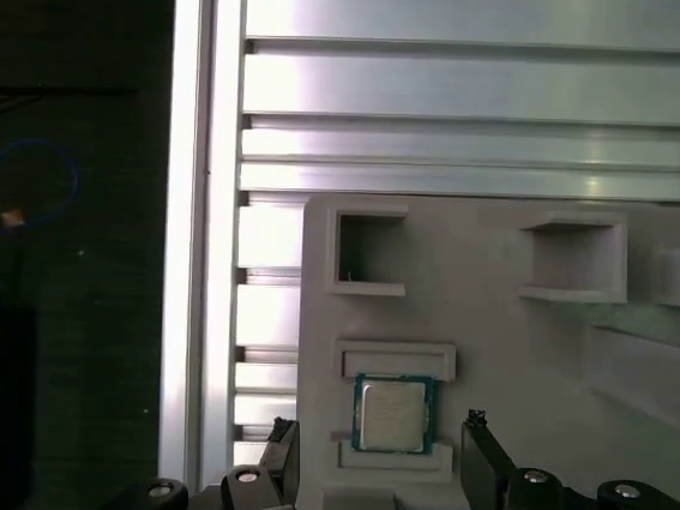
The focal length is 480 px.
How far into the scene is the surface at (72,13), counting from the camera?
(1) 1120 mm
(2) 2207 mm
(1)
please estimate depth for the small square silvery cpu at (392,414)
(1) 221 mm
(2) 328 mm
(1)
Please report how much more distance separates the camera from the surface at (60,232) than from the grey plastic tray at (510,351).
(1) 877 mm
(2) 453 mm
(1)
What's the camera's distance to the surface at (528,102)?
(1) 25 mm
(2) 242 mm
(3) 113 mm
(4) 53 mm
(2)
